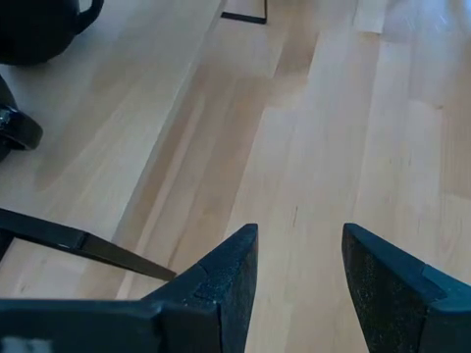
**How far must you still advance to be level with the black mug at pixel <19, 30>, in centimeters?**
16.2

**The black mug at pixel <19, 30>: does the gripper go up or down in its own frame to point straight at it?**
up

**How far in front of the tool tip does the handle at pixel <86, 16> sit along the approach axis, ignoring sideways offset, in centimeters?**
19.0

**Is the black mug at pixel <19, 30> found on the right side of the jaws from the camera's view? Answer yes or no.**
no

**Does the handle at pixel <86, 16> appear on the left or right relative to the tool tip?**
left

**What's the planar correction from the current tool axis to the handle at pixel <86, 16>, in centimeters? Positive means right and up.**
[-16.0, 9.4]

